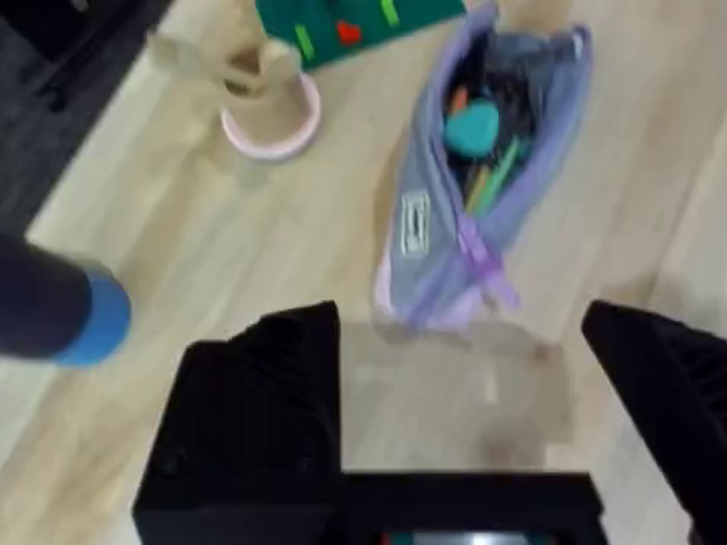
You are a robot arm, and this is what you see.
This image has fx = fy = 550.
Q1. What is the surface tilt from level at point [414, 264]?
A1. 56°

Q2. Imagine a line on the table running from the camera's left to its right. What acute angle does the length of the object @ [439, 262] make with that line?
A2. 72°

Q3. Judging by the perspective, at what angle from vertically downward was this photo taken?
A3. 15°

